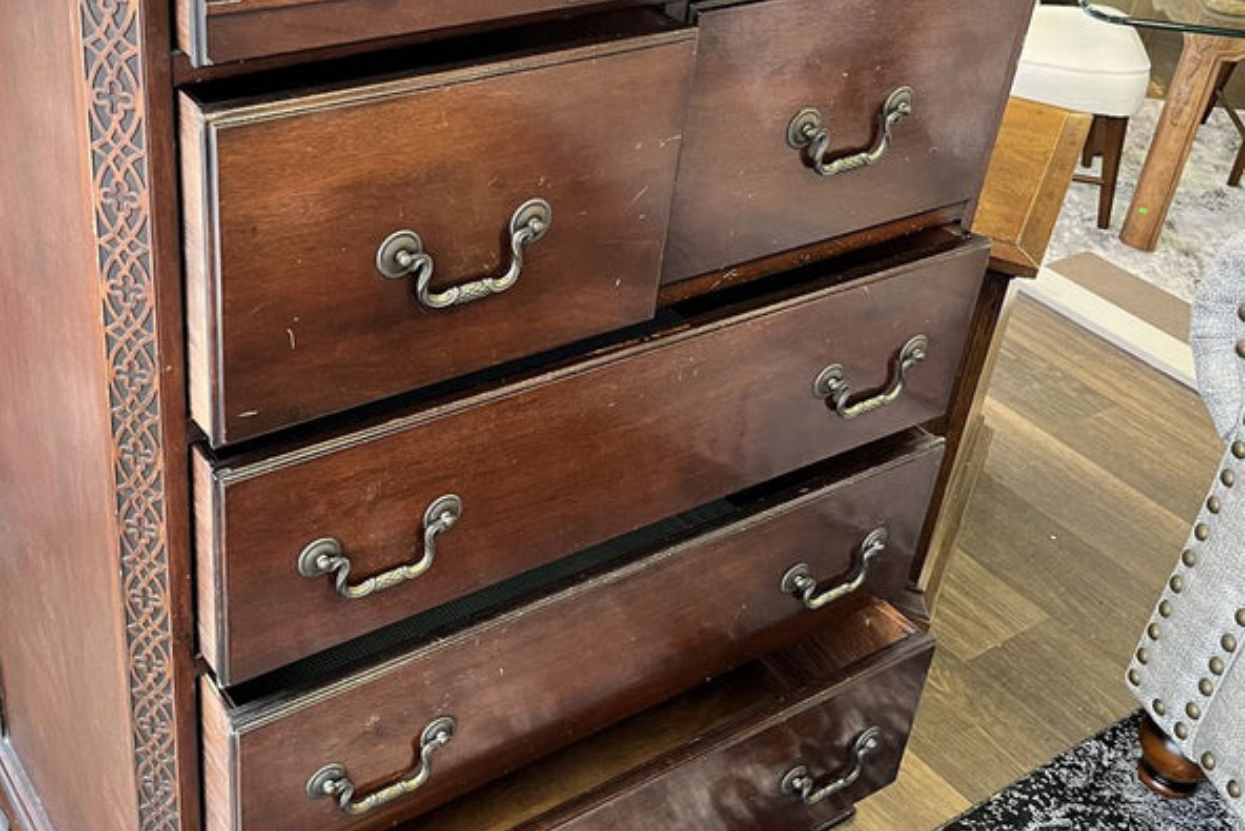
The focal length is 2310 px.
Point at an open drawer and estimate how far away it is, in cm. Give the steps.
Pixel: (566, 457)
Opposite edges: (200, 590), (976, 293)
Size in pixels = sqrt((976 - 200)^2 + (590 - 293)^2) = 831 px
Physical size ≈ 71.6 cm
Distance from the camera = focal length * physical size / size in pixels = 2310 * 71.6 / 831 = 199.0 cm
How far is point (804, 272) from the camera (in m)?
2.16
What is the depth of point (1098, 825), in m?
2.72
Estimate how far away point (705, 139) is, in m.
1.93
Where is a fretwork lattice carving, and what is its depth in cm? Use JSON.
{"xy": [127, 348], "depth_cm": 177.3}
